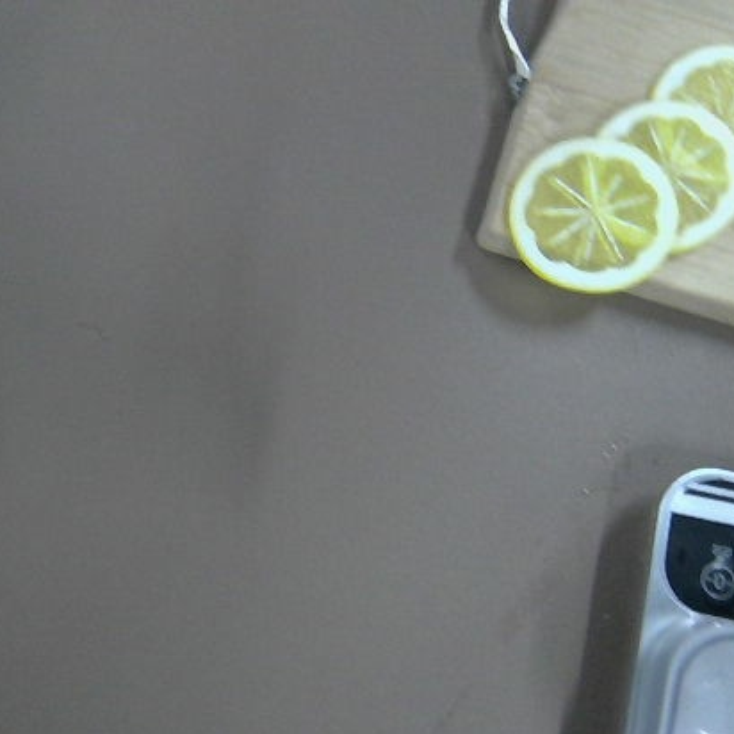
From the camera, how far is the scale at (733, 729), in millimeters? roughly 256 millimeters
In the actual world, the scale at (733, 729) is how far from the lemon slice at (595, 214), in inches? roughly 6.9 inches
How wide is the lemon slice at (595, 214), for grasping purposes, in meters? roughly 0.058 meters
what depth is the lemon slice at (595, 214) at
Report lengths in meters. roughly 0.294 meters
